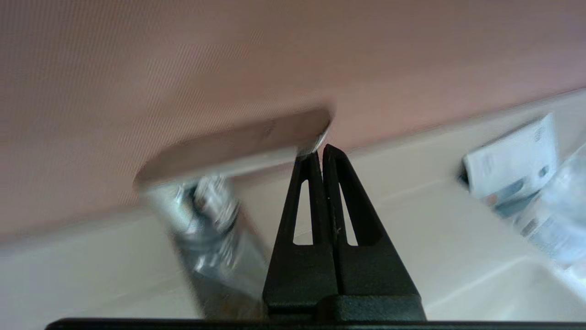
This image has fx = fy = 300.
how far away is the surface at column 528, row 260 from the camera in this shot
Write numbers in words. two hundred eighty-two millimetres
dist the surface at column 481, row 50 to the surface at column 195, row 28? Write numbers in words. two hundred sixty millimetres
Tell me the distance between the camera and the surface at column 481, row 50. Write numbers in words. two hundred eighty-two millimetres
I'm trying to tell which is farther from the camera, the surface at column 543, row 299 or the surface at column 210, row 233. the surface at column 543, row 299
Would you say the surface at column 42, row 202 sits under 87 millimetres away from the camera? no
